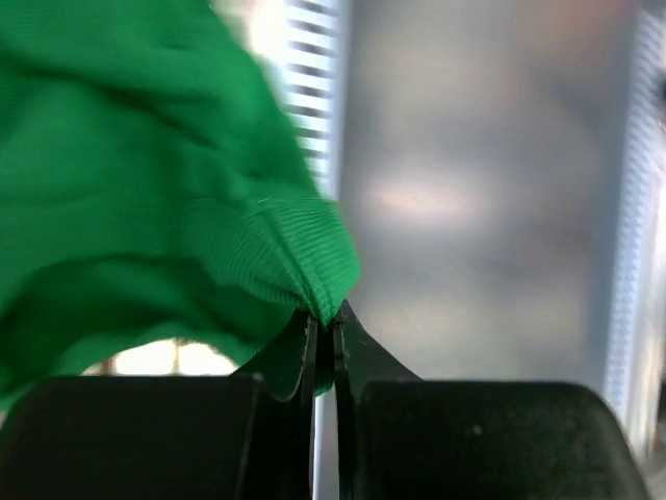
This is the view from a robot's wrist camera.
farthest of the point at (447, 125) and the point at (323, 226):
the point at (447, 125)
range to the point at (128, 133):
18.5 centimeters
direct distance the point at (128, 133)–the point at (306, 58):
9.9 centimeters
